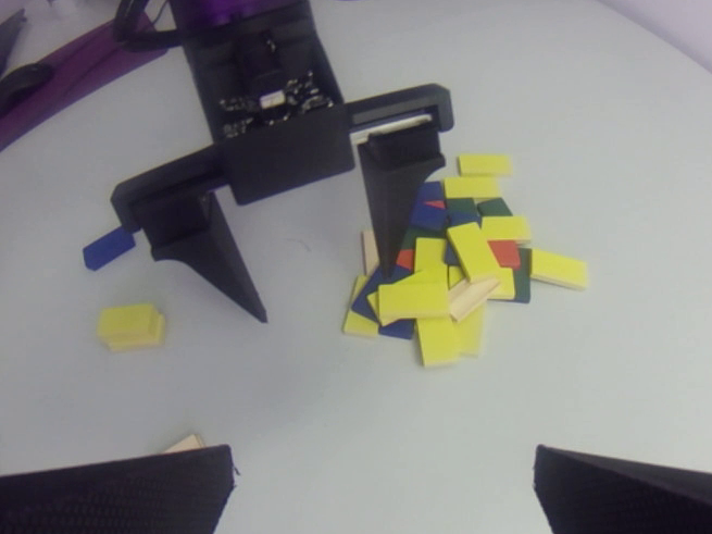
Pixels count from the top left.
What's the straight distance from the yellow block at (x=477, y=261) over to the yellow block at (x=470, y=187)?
8.4 centimeters

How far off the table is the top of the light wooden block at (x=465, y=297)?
1.7 centimeters

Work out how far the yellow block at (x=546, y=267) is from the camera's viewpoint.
32.1 centimeters

